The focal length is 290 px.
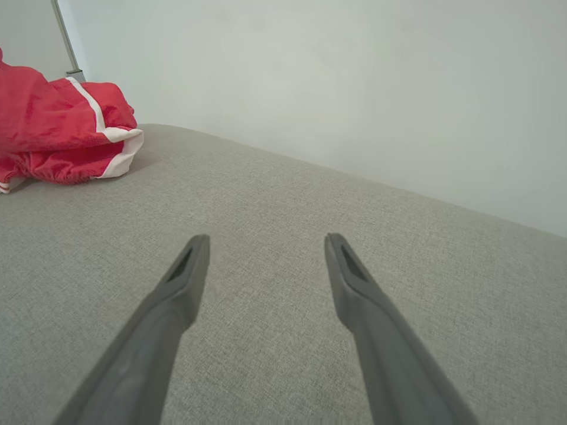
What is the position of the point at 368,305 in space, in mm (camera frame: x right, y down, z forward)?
(22, 24, 75)

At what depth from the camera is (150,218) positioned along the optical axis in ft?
0.901

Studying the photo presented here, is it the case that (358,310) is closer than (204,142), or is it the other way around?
(358,310)

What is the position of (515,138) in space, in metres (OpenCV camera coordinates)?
(0.316, -0.101, 0.392)

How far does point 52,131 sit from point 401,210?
37.6 centimetres

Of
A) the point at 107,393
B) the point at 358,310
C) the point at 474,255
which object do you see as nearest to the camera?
the point at 107,393

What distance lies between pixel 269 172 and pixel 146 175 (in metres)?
0.149

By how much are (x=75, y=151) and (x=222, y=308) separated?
257mm

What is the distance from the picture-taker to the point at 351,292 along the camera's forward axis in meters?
0.080

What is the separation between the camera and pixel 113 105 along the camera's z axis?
1.187 feet

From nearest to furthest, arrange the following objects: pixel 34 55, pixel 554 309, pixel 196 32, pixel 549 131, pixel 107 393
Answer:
pixel 107 393, pixel 554 309, pixel 549 131, pixel 196 32, pixel 34 55

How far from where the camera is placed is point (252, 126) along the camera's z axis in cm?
61.7

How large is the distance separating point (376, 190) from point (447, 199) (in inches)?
8.34

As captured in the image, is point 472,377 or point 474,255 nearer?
point 472,377

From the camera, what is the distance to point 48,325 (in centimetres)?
19.4

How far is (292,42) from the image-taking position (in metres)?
0.484

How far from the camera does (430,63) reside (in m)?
0.399

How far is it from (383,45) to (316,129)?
0.173 m

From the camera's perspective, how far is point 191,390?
0.161 meters

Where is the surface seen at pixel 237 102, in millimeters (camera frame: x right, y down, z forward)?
(-98, -233, 607)

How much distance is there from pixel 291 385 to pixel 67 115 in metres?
0.344

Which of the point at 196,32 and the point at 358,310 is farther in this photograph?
the point at 196,32

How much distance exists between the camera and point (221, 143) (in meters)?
0.435
